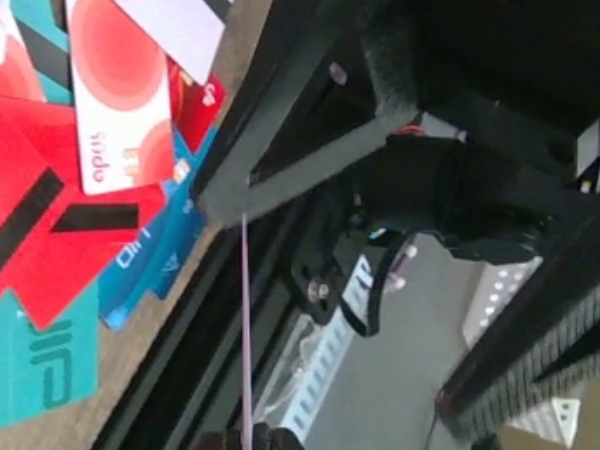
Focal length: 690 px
What's the z-distance of pixel (550,217) from the camera?
14.2 inches.
At what distance from the camera does pixel (421,218) appear?
16.7 inches.
Estimate depth: pixel (490,39).
6.6 inches.
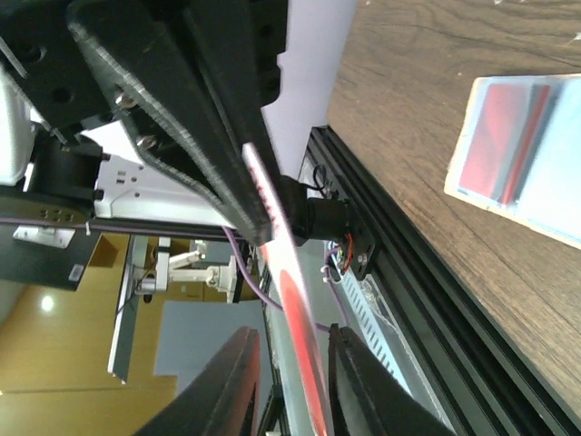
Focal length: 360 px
What's the z-distance of pixel (142,350) from the camera?
145.7 inches.
At what distance from the camera does pixel (456,126) appear?
13.3 inches.
Estimate depth: pixel (353,240).
19.8 inches.
